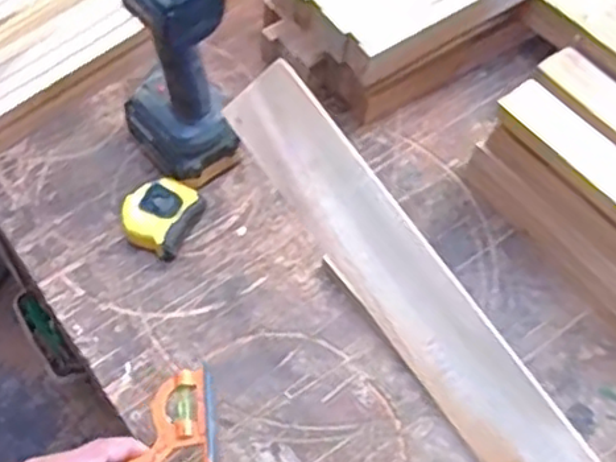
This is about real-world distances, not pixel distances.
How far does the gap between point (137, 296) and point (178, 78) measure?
0.208 m

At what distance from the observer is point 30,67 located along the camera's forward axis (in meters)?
0.807

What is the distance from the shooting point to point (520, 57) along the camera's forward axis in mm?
887

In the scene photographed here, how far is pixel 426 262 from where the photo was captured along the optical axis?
36.1 cm

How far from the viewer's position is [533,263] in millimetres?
766

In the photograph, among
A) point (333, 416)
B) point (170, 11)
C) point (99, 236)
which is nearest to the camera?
point (170, 11)

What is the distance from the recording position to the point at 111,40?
838mm

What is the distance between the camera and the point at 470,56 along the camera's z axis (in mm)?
907

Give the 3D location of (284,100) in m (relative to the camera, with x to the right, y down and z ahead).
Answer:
(-0.013, -0.063, 0.386)

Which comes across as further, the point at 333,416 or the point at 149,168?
the point at 149,168

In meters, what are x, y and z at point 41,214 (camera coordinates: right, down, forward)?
(-0.274, -0.017, 0.768)

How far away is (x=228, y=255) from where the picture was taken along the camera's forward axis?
754 millimetres

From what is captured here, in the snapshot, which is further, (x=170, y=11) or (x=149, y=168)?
(x=149, y=168)

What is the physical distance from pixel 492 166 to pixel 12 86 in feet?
1.627

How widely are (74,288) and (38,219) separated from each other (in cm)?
9.1

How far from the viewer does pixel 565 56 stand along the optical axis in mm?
745

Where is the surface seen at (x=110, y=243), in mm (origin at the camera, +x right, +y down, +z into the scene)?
(-199, 13, 754)

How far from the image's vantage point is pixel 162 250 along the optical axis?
73.1 cm

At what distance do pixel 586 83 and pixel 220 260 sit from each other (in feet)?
1.225

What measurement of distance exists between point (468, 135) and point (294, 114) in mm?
502

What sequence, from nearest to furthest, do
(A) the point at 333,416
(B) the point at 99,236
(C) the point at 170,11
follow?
(C) the point at 170,11 → (A) the point at 333,416 → (B) the point at 99,236

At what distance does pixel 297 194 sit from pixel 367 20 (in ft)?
1.407
